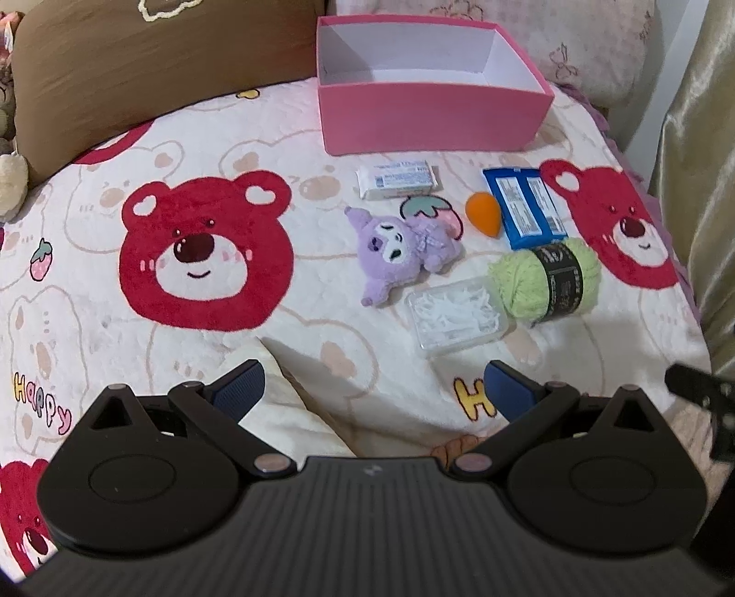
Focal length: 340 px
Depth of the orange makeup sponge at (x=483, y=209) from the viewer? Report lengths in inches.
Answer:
Around 14.0 in
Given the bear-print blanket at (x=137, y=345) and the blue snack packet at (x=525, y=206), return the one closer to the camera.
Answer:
The bear-print blanket
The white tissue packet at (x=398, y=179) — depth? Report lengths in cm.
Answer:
Around 37.8 cm
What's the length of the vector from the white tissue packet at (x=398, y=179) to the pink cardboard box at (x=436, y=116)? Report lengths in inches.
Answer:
Around 3.5 in
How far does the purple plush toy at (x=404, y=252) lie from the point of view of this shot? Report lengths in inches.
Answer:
Around 12.8 in
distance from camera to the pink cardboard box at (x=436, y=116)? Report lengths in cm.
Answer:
Around 36.0 cm
